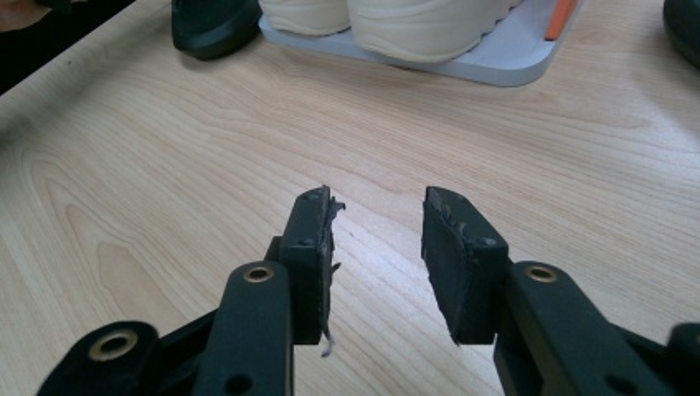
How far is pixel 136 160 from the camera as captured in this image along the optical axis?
270mm

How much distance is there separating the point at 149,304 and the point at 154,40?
31.1 cm

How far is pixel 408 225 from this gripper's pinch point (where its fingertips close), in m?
0.072

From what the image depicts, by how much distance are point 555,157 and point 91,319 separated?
0.869 feet

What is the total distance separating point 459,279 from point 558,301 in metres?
0.020

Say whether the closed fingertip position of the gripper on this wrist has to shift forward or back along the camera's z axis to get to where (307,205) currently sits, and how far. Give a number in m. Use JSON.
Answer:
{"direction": "back", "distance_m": 0.019}

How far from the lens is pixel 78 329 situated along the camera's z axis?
198 millimetres

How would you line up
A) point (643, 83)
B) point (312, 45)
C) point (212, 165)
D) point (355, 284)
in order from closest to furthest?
point (355, 284)
point (643, 83)
point (212, 165)
point (312, 45)

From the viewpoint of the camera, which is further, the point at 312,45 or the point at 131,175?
the point at 312,45

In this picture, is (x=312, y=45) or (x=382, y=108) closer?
(x=382, y=108)

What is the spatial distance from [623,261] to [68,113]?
441 mm

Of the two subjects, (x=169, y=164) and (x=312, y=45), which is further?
(x=312, y=45)

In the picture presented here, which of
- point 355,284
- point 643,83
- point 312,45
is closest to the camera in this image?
point 355,284

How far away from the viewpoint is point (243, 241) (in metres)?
0.202

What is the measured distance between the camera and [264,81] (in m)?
0.284

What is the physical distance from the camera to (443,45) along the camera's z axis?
0.210 m

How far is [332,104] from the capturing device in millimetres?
247

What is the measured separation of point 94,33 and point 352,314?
48.5 cm

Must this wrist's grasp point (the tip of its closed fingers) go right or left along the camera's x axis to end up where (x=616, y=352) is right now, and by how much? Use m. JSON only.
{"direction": "right", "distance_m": 0.030}

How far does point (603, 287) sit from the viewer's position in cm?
14.3

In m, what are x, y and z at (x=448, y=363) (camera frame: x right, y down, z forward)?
(0.039, 0.066, 0.142)

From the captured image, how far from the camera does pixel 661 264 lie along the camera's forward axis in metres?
0.142

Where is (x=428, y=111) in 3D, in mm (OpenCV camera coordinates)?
(49, -53, 221)

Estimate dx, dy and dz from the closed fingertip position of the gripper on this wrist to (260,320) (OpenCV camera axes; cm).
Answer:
(-2.3, 1.4, -5.4)

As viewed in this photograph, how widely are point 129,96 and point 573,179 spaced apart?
14.05 inches

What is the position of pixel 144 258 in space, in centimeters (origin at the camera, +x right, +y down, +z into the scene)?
(-12.3, 3.6, 21.4)

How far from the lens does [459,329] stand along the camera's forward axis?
0.079m
